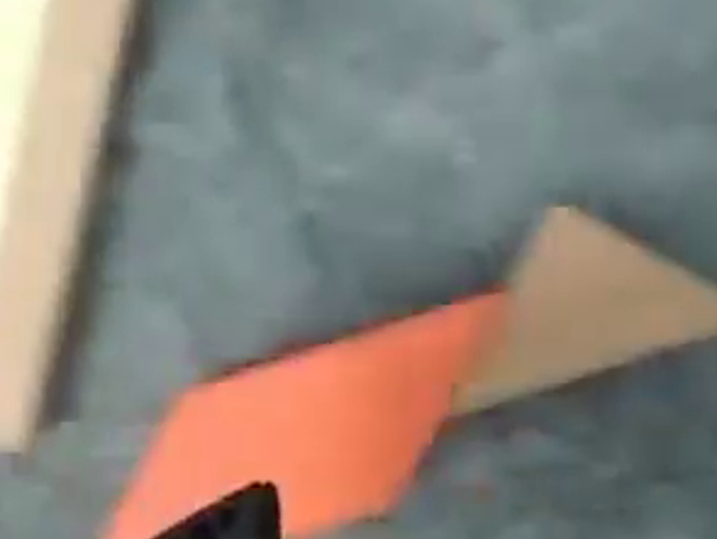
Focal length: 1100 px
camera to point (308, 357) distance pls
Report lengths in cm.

15.4cm

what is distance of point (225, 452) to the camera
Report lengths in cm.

15.4cm

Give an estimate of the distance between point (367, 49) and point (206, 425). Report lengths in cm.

5.9cm

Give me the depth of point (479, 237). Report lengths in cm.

16.4cm

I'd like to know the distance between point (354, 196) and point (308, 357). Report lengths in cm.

2.5cm

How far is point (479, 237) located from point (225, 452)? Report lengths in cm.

4.9cm

